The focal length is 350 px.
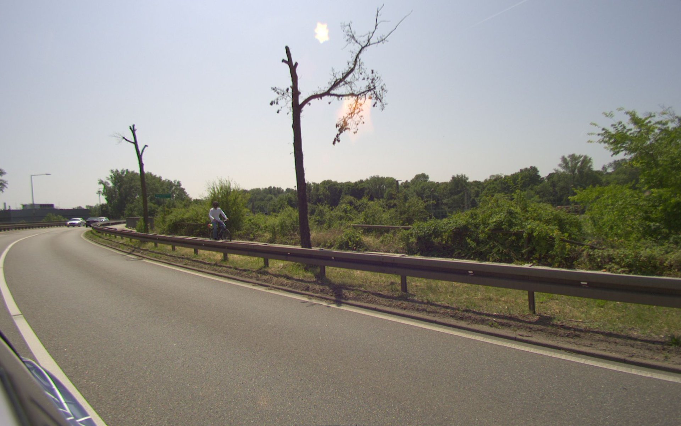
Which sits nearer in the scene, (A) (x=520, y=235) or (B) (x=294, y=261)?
(B) (x=294, y=261)

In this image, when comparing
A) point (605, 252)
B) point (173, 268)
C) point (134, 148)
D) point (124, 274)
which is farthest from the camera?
point (134, 148)

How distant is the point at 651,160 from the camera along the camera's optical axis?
834 centimetres

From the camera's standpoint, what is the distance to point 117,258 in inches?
524

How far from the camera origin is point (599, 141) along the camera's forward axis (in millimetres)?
9257

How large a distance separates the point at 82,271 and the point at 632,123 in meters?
14.8

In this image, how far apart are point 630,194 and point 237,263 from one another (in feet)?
32.3

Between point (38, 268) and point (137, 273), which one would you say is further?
point (38, 268)

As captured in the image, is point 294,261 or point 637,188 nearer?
point 294,261

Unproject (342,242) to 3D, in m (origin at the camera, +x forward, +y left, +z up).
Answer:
(11.62, -0.25, -0.98)

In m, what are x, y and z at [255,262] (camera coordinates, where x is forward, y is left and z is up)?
(9.99, 2.25, -1.39)

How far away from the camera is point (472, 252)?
8941mm

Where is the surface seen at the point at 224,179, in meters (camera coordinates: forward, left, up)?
(17.15, 5.38, 1.52)

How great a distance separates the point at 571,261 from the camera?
761 cm

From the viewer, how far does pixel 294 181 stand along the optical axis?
8.33 metres

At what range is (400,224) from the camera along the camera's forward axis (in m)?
12.6

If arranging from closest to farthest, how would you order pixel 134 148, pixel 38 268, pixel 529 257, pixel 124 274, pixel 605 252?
1. pixel 605 252
2. pixel 529 257
3. pixel 124 274
4. pixel 38 268
5. pixel 134 148

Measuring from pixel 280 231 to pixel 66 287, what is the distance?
8.22 meters

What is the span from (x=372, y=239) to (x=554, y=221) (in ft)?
17.0

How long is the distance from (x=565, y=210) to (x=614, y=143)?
188cm

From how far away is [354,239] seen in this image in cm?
1134

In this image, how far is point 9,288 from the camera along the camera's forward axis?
783cm

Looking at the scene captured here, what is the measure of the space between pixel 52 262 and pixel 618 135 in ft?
57.1
